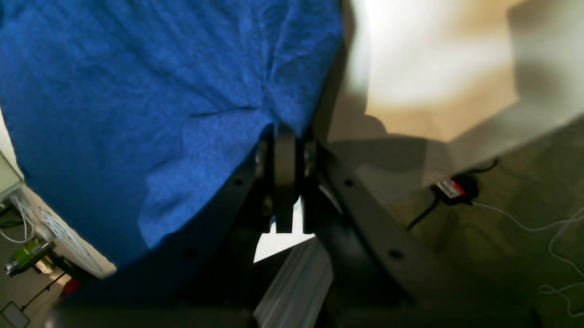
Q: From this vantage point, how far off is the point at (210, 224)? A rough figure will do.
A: About 7 centimeters.
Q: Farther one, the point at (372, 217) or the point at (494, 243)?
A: The point at (494, 243).
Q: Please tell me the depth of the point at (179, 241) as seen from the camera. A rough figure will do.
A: About 6 centimeters.
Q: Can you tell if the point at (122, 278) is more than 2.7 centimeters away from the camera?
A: Yes.
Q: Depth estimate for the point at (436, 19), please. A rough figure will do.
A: About 8 centimeters.
